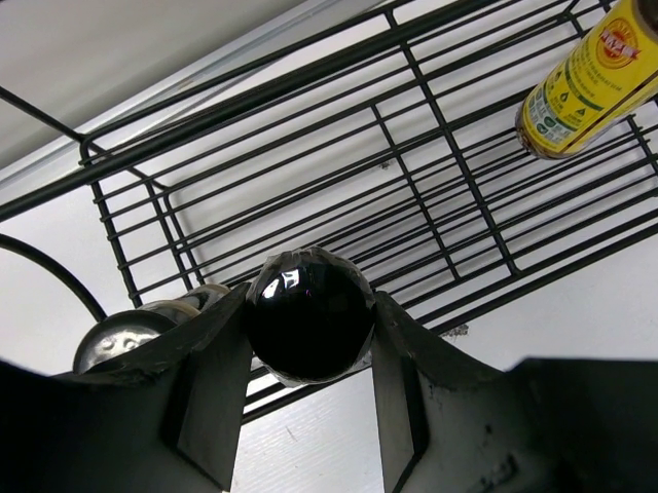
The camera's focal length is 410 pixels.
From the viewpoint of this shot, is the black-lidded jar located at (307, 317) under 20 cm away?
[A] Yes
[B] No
[A] Yes

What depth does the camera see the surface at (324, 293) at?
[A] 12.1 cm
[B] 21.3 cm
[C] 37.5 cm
[A] 12.1 cm

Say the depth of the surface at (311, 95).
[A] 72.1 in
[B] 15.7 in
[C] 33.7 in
[B] 15.7 in

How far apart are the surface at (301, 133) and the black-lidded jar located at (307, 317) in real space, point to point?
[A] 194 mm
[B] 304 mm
[B] 304 mm

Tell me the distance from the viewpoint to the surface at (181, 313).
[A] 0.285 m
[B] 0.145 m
[B] 0.145 m

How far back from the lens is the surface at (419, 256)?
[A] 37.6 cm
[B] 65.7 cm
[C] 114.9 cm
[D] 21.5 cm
[A] 37.6 cm

